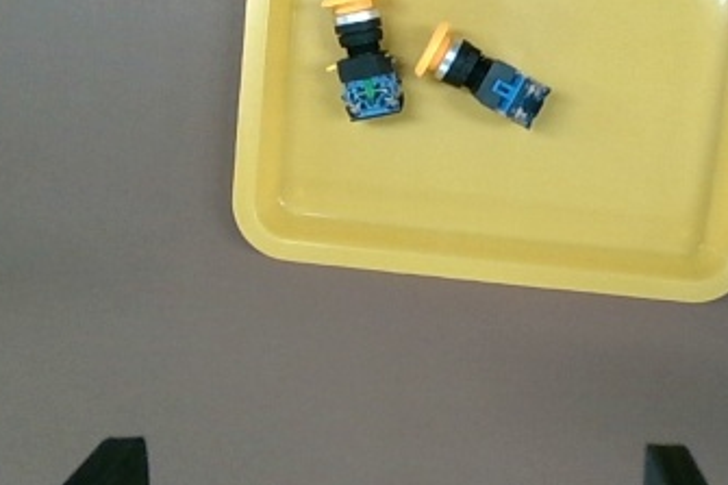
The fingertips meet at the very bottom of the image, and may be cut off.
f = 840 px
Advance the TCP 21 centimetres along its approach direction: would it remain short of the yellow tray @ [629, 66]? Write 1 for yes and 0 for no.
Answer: 1
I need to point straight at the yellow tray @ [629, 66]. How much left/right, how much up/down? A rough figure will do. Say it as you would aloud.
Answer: Thirteen centimetres right, seven centimetres up
